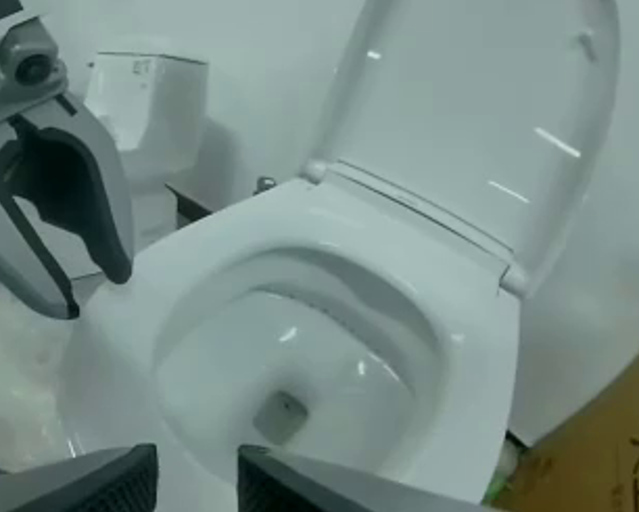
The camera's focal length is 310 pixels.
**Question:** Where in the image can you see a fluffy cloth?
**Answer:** I can't see the fluffy cloth here.

